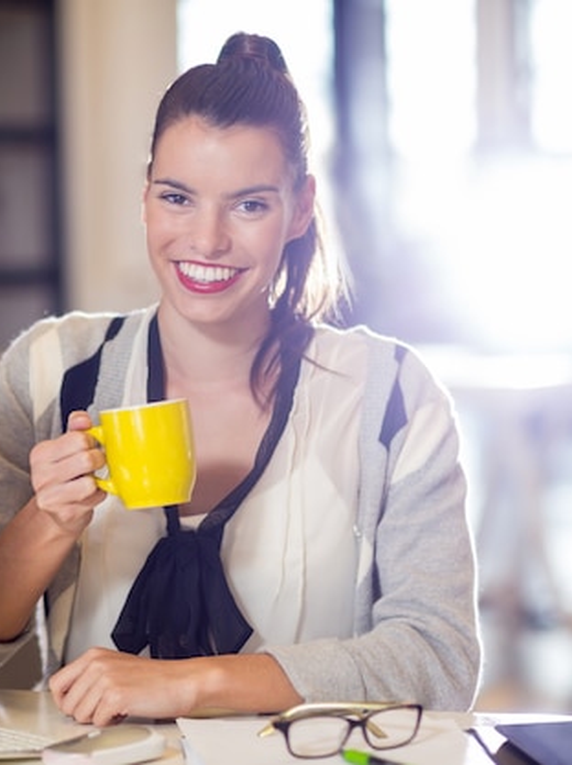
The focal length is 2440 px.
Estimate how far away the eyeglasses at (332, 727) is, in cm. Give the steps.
Endpoints: (261, 732), (419, 729)
Actual span ≈ 14.2 cm
Span in the image = √((419 - 261)² + (732 - 729)²) = 158 px
Distance from the camera = focal length × actual span / span in the image = 2440 × 14.2 / 158 = 219.3 cm
